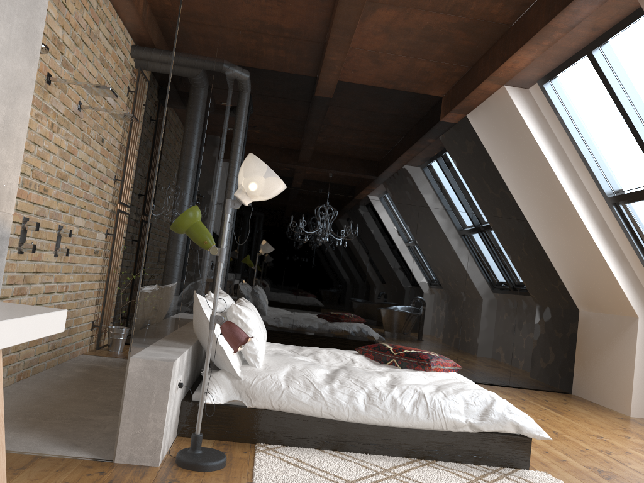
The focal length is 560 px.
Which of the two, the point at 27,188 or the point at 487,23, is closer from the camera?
the point at 27,188

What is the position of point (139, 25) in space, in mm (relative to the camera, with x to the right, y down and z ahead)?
(-1721, -2035, 5254)

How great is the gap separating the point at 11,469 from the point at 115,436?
66 centimetres

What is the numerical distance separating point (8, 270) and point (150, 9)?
3.02m

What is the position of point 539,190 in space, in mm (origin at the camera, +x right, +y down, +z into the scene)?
(2396, -558, 6151)

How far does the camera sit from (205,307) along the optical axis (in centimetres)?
326

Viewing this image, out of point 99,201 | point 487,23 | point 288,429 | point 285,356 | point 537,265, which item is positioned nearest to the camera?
point 288,429

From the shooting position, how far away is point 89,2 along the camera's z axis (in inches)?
172

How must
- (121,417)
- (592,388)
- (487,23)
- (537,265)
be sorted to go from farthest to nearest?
(537,265), (592,388), (487,23), (121,417)

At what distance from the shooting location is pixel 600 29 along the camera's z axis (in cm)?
435

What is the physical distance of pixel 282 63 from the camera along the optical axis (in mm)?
6329

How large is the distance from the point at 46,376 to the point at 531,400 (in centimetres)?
464

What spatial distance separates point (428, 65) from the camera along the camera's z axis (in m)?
5.89

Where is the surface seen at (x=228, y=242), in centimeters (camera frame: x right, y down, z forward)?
(-104, 1, 621)

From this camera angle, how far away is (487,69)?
5316 millimetres

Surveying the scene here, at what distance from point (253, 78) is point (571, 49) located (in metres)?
3.46

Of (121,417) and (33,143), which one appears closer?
(121,417)

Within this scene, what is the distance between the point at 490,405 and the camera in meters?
3.38

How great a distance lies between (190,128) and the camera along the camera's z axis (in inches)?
138

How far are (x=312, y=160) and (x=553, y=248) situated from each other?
3.02 metres

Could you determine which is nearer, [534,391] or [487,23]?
[487,23]

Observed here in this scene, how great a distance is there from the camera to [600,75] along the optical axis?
466 centimetres

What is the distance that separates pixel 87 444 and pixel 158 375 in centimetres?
60
